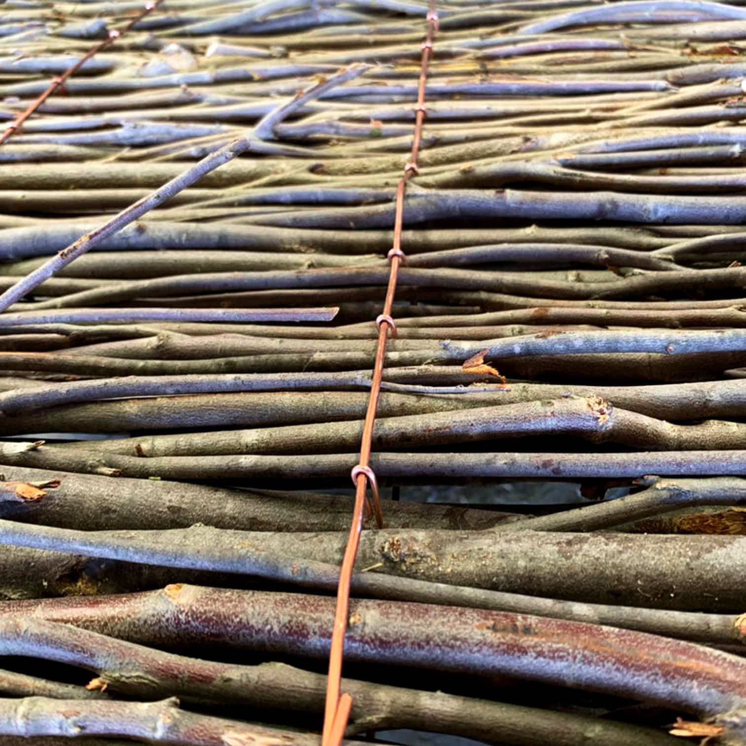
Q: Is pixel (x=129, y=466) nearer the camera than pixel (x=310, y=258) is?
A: Yep.
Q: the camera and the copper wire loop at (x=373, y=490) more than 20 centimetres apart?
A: Yep.
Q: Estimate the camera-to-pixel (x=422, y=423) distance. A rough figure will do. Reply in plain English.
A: Estimated at 48 centimetres.
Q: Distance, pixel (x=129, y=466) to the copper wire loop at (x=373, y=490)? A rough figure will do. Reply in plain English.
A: Straight line: 13 centimetres.
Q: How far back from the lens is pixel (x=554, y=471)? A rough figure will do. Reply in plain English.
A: About 46 centimetres from the camera.
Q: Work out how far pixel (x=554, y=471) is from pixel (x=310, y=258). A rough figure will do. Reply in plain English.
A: roughly 21 centimetres
